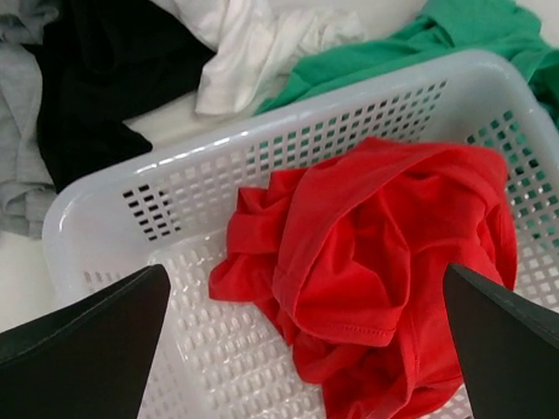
Prompt: Does the spot at pixel (515, 13) appear deeper in the image than the basket at (549, 227)?
Response: yes

Prompt: Guess how far the spot at pixel (376, 305) is from the lens.
Response: Estimated at 0.268 metres.

Prompt: Which sits further from the lens, the spot at pixel (438, 154) or the spot at pixel (90, 49)?
Response: The spot at pixel (90, 49) is deeper.

Prompt: Tell me the distance between the spot at pixel (323, 319) and the basket at (549, 227).
Response: I'd say 0.204 metres.

Prompt: Which of the spot at pixel (323, 319) and the spot at pixel (117, 384) is at the greater distance from the camera?
Response: My answer is the spot at pixel (323, 319).

